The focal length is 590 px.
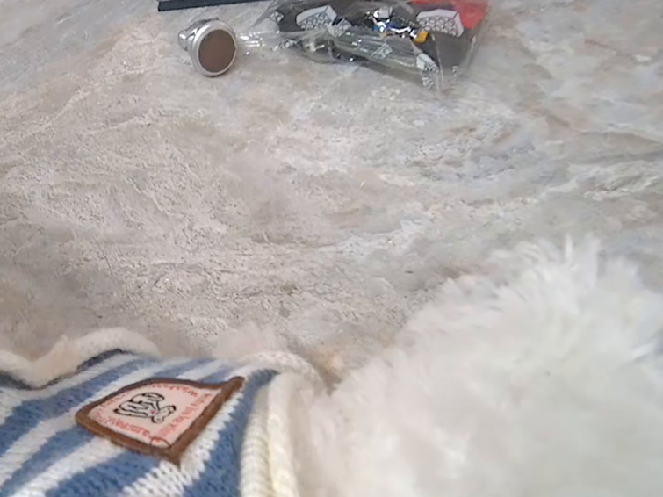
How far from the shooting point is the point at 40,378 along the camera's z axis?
0.151 meters

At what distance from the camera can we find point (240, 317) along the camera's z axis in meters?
0.277

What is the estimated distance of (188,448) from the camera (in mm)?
114

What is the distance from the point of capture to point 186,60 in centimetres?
41.1

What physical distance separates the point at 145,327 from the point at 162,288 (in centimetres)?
2.3

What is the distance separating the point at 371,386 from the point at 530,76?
0.287 m

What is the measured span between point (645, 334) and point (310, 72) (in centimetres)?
29.5

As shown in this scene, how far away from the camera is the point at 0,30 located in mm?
442

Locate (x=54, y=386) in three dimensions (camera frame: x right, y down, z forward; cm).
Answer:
(-7.5, 3.5, 14.6)

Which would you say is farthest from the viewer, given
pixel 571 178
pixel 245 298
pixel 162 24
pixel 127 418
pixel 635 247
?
pixel 162 24

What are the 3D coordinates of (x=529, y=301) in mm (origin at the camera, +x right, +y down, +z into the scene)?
(41, 13, 151)

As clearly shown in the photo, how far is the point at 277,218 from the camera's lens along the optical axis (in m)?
0.319

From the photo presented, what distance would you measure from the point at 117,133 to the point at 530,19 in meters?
0.255

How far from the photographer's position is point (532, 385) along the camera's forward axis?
0.448 feet

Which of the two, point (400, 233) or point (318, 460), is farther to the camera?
point (400, 233)

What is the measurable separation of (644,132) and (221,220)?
0.689 feet

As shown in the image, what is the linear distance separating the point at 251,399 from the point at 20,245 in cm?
22.6

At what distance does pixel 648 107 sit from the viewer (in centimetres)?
37.8

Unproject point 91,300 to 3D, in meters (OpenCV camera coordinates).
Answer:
(-0.119, 0.023, 0.279)

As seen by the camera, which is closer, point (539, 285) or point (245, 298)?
point (539, 285)

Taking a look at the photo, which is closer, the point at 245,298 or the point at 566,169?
the point at 245,298

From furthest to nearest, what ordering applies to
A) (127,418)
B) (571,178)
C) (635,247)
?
(571,178), (635,247), (127,418)

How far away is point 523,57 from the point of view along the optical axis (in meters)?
0.406
